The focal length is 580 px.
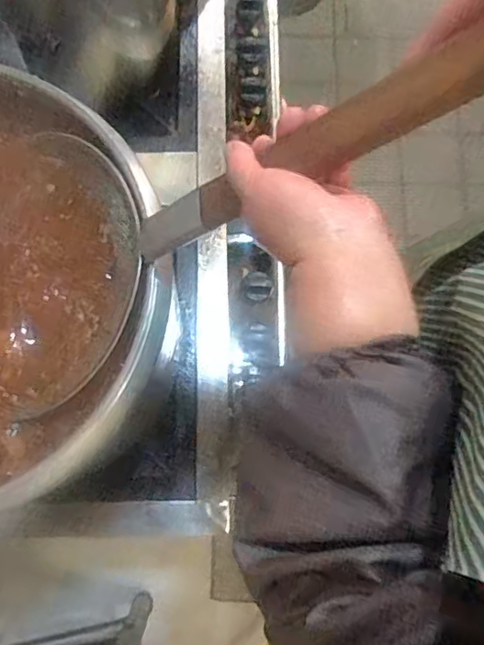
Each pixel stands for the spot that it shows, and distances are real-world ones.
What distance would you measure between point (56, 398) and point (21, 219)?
0.621 ft

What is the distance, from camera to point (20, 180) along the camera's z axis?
59.2 cm

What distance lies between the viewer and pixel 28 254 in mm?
583

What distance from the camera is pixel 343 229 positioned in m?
0.325

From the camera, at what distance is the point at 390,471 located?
27.6 centimetres

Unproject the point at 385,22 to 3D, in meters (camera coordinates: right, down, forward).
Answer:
(0.399, -0.865, 1.666)

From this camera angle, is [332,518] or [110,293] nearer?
[332,518]

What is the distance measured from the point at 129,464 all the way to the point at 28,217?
0.492 metres

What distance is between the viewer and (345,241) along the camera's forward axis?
0.322 meters

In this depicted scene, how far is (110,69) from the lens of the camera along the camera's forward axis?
98.9 centimetres

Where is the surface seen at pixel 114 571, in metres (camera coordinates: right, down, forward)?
(-0.290, 0.545, 1.297)

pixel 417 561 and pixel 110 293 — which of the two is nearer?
pixel 417 561

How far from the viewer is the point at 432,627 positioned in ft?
0.805

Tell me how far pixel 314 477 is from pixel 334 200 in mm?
153

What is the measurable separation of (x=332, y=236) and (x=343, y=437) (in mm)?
109

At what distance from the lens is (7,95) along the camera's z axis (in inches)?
23.54

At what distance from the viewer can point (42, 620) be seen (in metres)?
1.255

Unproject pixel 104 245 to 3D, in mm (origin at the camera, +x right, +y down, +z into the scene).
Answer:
(-144, -80, 583)

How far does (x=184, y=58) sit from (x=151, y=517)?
82.6cm

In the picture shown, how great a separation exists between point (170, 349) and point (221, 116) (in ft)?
1.493
